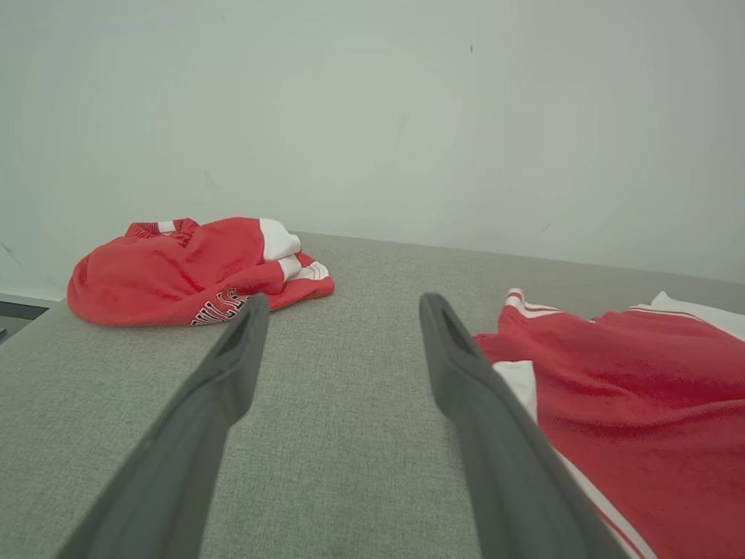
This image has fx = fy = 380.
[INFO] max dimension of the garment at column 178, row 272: 0.236 meters
